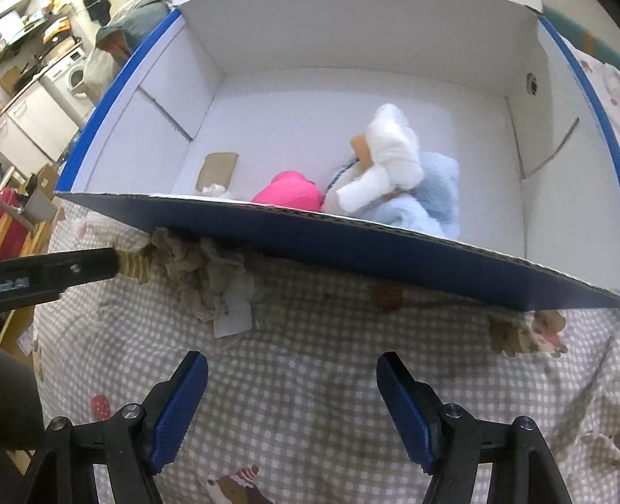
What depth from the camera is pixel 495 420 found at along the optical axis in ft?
0.351

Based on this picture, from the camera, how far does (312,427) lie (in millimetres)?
126

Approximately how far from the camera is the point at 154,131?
0.687ft

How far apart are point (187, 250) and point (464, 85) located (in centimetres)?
30.4

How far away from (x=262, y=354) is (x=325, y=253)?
7.6cm

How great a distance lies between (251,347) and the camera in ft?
0.542

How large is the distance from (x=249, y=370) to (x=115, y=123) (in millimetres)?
216

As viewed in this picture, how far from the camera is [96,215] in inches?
10.23

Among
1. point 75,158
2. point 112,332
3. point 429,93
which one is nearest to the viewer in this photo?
point 75,158

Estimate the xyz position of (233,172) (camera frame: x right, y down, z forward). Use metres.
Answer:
(-0.067, -0.073, 0.235)

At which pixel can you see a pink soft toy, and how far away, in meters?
[290, 191], 0.176 meters

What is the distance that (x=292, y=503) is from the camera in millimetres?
99

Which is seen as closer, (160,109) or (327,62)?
(160,109)

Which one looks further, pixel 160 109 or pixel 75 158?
pixel 160 109

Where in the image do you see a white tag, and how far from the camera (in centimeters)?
(233,317), 17.5 centimeters

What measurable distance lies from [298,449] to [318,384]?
4.0cm

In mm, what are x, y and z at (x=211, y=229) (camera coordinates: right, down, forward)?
(-55, -13, 147)

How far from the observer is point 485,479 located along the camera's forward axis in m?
0.085

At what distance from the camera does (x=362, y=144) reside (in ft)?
0.542
